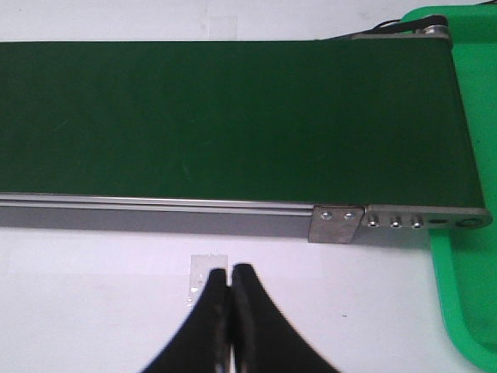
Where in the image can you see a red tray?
I can't find the red tray in this picture.
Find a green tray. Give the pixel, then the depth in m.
x=470, y=280, 0.32 metres
